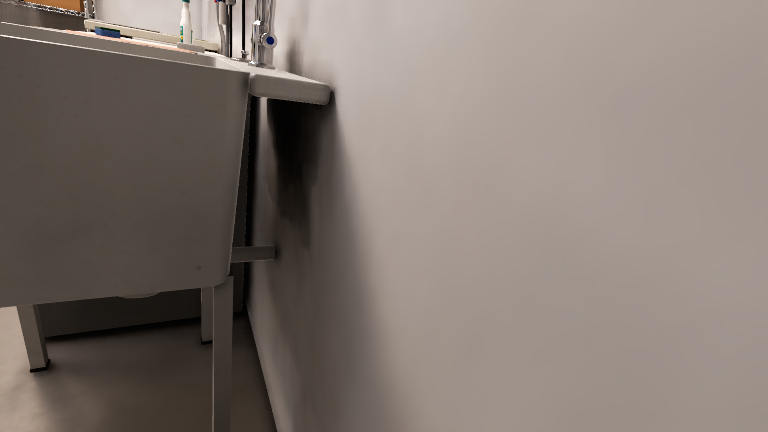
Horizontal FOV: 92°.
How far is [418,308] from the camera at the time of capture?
0.364 m

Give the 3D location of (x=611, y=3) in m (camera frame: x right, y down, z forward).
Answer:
(0.118, -0.110, 0.195)

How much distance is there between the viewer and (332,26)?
0.553 meters

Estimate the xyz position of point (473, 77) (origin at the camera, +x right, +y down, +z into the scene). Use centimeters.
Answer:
(6.9, -10.6, 28.9)

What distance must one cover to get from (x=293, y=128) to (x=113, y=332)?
95.9 centimetres

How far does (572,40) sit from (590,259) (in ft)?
0.410

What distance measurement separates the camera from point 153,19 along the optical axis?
366.8 centimetres

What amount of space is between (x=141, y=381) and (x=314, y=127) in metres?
0.907

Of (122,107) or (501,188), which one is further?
(122,107)

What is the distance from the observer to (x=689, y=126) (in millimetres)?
166

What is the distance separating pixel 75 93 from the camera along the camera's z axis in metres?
0.430

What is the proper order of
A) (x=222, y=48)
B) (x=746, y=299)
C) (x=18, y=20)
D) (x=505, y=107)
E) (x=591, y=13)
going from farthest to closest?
(x=18, y=20), (x=222, y=48), (x=505, y=107), (x=591, y=13), (x=746, y=299)

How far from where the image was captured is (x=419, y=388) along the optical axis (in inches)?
14.37

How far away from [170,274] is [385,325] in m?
0.359

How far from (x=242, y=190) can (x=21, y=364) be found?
0.742 metres

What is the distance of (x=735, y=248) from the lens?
15.3cm

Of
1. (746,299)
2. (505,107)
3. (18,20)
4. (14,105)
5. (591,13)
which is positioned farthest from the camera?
(18,20)

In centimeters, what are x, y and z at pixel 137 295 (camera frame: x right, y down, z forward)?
(-52.6, 17.0, 80.1)

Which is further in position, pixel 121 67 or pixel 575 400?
pixel 121 67

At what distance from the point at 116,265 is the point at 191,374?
0.695 m

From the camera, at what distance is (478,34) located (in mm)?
283

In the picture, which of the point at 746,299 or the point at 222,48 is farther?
the point at 222,48

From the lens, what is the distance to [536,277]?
24.1cm
